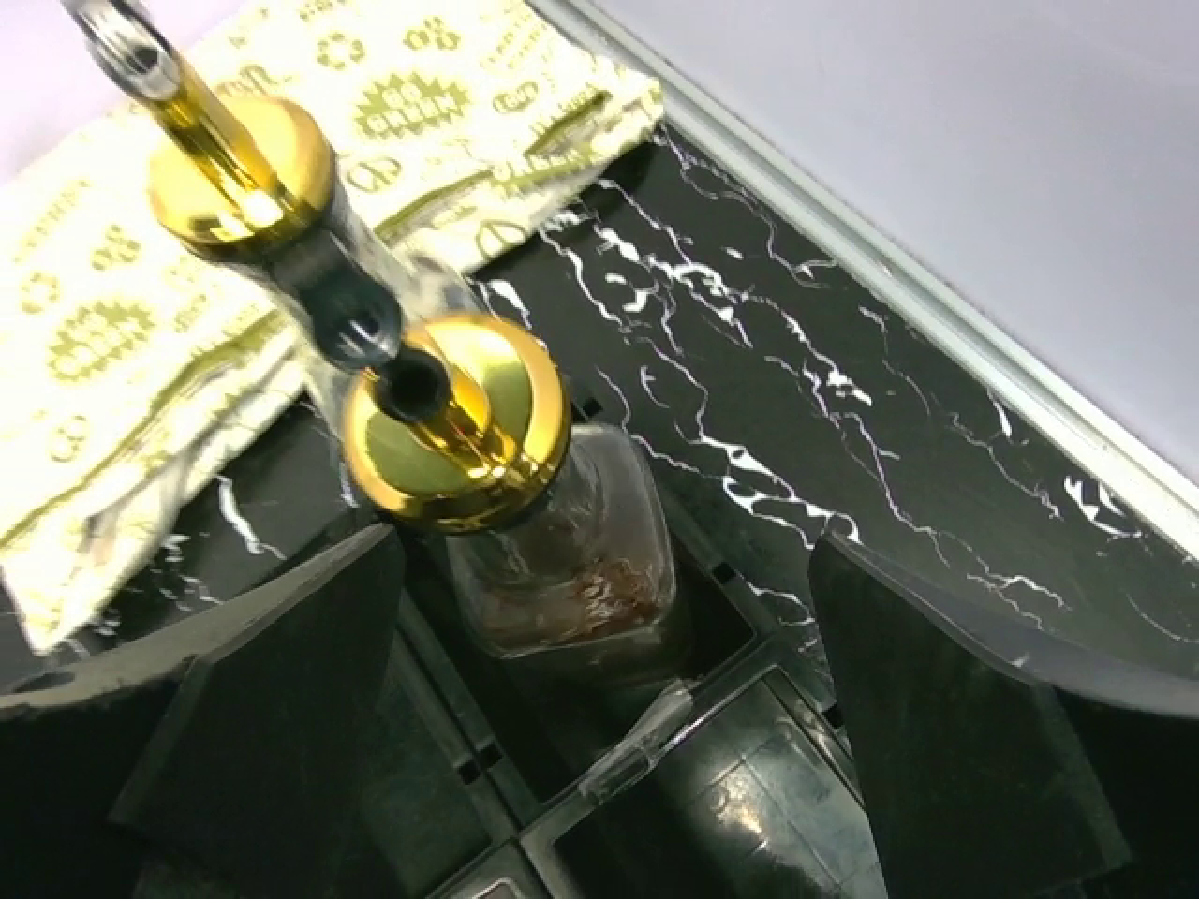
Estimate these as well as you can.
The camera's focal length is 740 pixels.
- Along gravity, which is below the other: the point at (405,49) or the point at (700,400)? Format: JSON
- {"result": "point at (700,400)"}
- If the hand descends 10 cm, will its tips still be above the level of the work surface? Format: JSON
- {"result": true}
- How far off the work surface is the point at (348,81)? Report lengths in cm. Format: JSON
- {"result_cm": 5.0}
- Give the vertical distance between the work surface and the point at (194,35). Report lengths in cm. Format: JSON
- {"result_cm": 4.7}
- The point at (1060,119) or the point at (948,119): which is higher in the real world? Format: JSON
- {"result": "point at (1060,119)"}
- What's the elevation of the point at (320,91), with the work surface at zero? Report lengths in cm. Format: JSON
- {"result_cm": 5.3}
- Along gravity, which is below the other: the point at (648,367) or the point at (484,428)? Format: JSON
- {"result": "point at (648,367)"}
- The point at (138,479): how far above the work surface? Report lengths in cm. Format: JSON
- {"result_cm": 3.0}
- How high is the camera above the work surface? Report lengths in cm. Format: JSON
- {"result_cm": 36.2}
